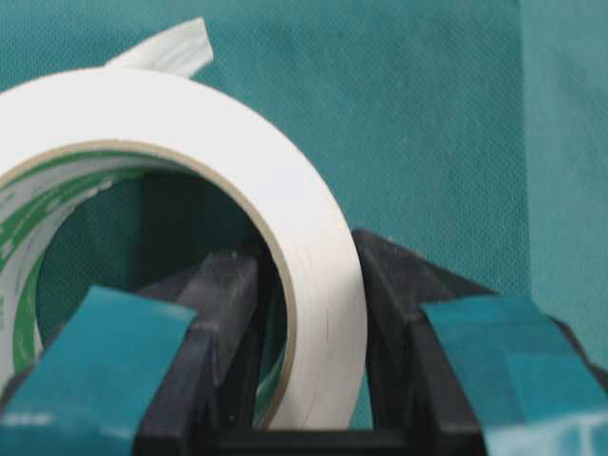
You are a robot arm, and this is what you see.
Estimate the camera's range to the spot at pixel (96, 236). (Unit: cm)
Estimated at 15.2 cm.
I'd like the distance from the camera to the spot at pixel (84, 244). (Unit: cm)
Close to 15.3 cm.
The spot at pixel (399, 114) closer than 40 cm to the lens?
Yes.
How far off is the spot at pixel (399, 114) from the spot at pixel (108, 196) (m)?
I'd say 0.078 m.
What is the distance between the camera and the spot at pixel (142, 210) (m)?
That's 0.153 m.
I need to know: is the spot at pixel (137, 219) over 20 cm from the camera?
No.
